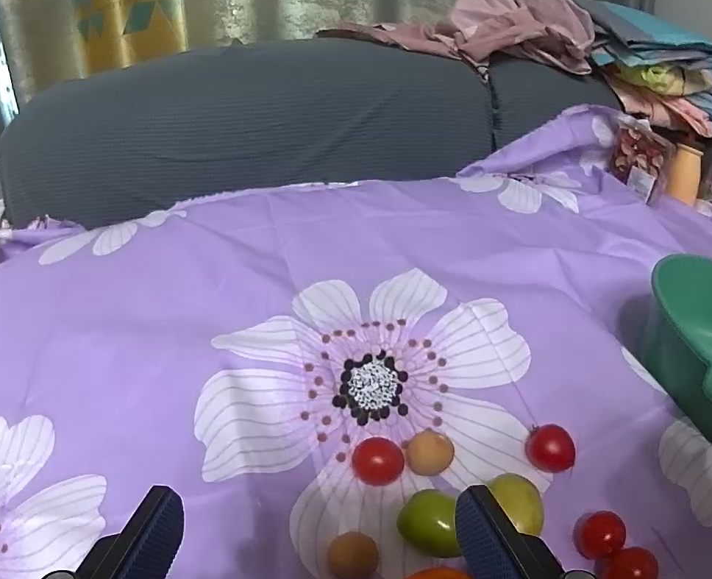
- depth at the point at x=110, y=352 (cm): 31.7
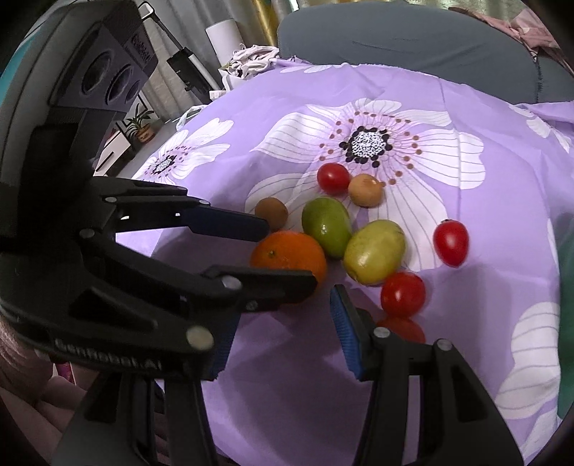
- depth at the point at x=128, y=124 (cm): 152.6
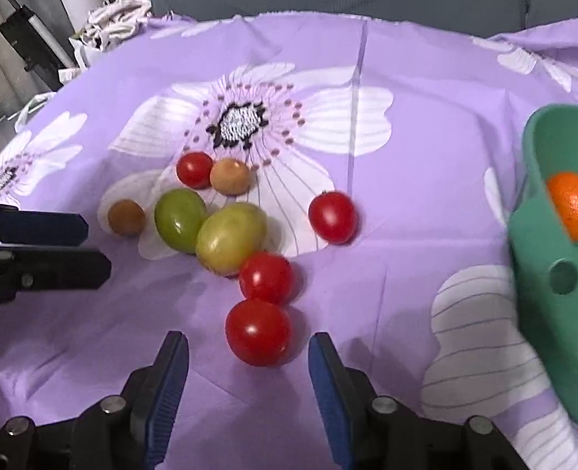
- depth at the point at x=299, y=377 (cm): 13.8
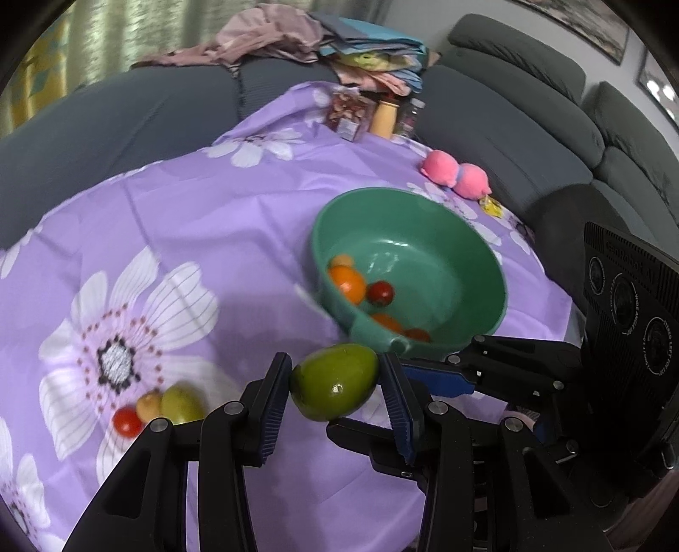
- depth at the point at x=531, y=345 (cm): 12.3
